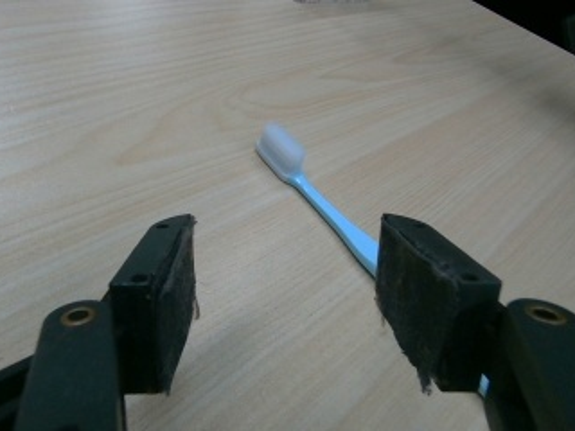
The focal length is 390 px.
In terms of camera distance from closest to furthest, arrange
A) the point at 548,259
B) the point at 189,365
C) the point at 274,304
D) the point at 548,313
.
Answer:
the point at 548,313
the point at 189,365
the point at 274,304
the point at 548,259

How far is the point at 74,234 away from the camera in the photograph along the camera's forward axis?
13.7 centimetres

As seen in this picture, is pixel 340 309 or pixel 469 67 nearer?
pixel 340 309

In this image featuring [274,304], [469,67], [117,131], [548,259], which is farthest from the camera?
[469,67]

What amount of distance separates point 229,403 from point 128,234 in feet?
0.23

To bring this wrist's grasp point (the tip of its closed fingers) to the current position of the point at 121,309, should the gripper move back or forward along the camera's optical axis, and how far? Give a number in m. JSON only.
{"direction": "back", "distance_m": 0.047}

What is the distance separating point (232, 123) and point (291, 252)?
0.09 meters

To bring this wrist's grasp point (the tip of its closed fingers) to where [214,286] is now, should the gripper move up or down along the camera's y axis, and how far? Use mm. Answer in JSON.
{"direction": "down", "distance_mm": 18}

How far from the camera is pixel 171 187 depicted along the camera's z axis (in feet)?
0.54

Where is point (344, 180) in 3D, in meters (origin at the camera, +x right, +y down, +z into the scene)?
(0.029, -0.018, 0.203)

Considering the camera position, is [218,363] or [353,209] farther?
[353,209]

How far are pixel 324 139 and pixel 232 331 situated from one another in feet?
0.42

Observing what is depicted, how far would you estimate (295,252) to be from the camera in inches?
6.42

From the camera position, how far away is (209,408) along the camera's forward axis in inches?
4.48

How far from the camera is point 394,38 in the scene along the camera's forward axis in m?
0.35

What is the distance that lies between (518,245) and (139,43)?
24.5cm

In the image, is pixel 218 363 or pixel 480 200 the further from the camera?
pixel 480 200

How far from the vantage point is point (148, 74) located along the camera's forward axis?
0.707 ft

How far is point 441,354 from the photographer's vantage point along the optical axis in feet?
0.24

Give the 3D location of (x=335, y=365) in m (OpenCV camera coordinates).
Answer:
(0.016, 0.052, 0.136)

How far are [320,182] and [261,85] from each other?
0.279 ft

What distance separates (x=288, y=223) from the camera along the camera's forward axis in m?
0.17

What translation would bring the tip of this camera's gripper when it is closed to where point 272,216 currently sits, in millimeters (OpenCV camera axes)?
(-8, -7, 58)

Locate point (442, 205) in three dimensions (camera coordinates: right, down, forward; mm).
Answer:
(82, -5, 214)

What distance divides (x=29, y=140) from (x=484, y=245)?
0.22 meters

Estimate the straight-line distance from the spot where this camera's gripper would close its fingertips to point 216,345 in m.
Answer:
0.04

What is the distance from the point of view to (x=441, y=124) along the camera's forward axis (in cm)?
27.2
